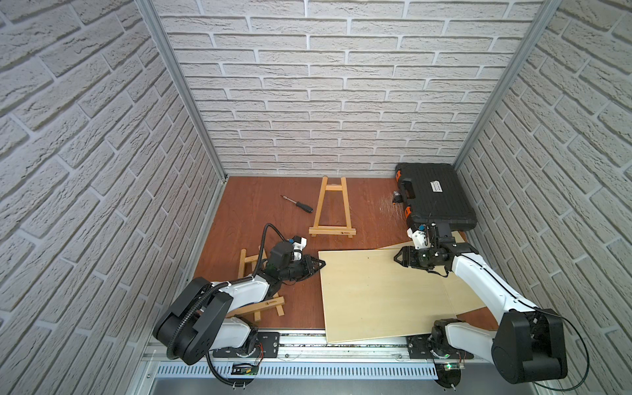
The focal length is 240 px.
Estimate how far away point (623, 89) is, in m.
0.533
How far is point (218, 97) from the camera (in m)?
0.949
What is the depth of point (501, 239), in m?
0.907
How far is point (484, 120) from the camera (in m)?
0.982
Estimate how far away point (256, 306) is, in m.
0.795
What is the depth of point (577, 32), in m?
0.638
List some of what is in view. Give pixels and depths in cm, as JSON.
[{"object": "small black orange tool", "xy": [397, 198], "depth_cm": 113.1}, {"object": "black screwdriver", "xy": [306, 208], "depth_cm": 109.0}]
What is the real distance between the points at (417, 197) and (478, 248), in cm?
33.9
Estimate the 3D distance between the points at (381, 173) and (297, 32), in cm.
75.2
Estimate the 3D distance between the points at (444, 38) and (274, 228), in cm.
85.5
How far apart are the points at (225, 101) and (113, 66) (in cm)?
38.3
